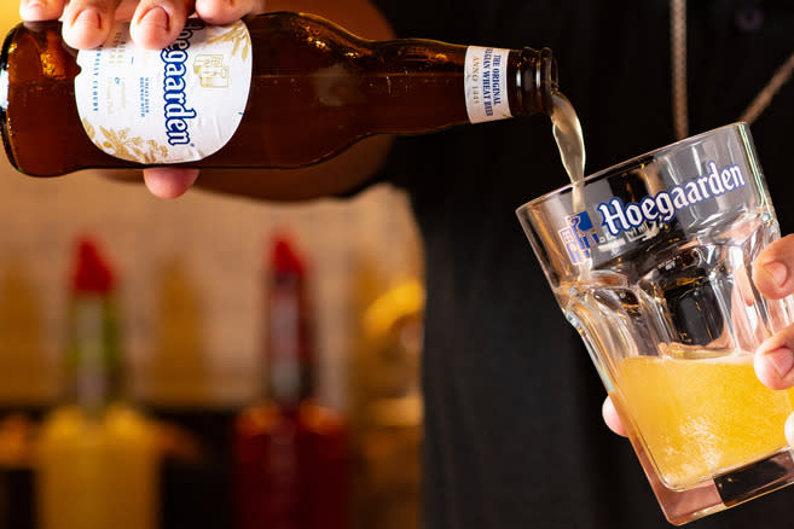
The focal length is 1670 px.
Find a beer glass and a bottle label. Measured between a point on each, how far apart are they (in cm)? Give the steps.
Beer glass: pixel (681, 315), depth ≈ 64.2 cm
Bottle label: pixel (166, 93), depth ≈ 64.4 cm
Difference in the image plane ≈ 21.6 cm
Depth difference = 64.4 − 64.2 = 0.2 cm
Straight-line distance = √(difference in the image plane² + depth difference²) = √(21.6² + 0.2²) = 21.6 cm
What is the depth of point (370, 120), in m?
0.725
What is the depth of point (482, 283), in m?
0.846
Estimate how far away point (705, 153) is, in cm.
60.8
